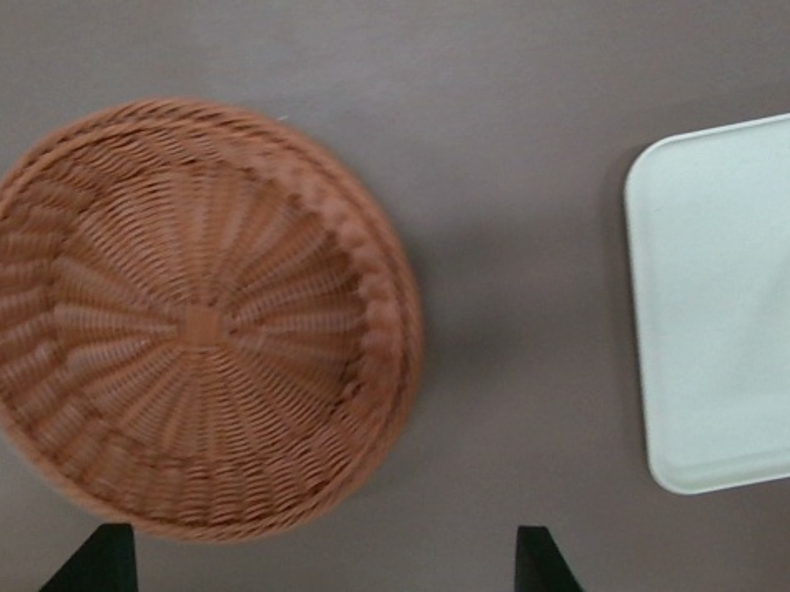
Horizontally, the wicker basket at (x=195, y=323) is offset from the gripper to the left.
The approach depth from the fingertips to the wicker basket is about 29.1 centimeters.
